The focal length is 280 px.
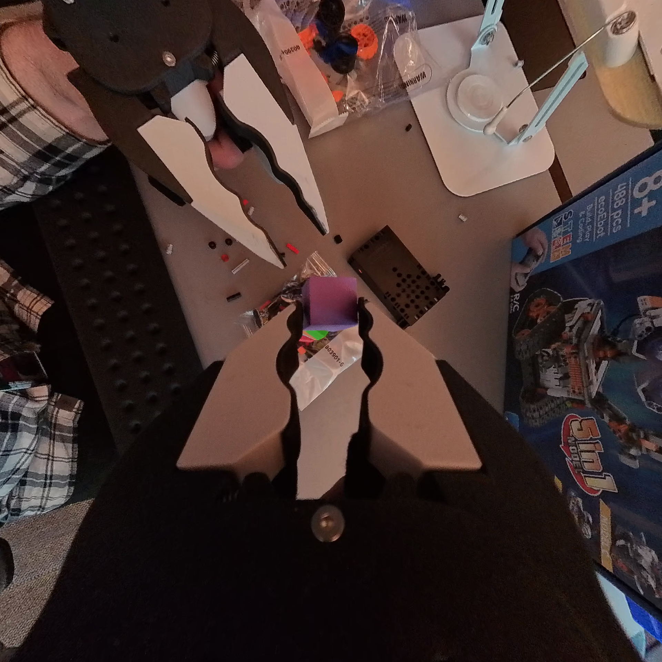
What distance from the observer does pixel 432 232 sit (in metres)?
0.348

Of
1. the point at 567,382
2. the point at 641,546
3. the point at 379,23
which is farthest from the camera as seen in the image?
the point at 379,23

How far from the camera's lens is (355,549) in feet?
0.152

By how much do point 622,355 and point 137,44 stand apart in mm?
358

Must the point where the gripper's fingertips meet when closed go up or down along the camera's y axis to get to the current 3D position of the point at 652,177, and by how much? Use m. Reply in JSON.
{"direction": "up", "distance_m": 0.098}

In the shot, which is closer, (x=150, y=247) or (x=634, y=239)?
(x=634, y=239)

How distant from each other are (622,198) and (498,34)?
1.075 ft

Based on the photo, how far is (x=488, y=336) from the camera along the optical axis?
347mm

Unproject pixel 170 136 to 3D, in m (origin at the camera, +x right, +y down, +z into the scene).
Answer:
(-0.086, -0.104, 0.148)

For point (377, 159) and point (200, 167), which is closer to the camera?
point (200, 167)

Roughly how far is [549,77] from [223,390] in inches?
22.89

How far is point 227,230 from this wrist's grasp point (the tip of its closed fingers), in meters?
0.081

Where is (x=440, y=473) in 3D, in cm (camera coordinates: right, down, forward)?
(2.4, 3.2, 6.2)

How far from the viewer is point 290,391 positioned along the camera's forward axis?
82 mm

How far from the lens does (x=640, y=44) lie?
192mm

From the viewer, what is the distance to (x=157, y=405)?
27.7cm

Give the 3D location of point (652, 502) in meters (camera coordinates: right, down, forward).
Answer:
(0.210, 0.112, 0.181)

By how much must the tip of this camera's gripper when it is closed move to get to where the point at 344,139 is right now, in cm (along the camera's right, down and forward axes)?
(1.6, -22.1, 19.0)

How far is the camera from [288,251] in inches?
12.78

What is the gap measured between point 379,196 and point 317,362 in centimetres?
21.7

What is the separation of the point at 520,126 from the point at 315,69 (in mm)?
274

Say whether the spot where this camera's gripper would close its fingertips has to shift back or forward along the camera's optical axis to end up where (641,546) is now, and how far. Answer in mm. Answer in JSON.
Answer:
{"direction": "forward", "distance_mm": 33}

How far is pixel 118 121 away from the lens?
141 millimetres

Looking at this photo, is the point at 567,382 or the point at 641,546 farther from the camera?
the point at 567,382

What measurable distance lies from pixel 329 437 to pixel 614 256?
30.7cm

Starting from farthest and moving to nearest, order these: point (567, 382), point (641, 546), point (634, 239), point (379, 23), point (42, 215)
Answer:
point (379, 23) > point (42, 215) > point (567, 382) > point (634, 239) > point (641, 546)

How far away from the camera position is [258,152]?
19.7 cm
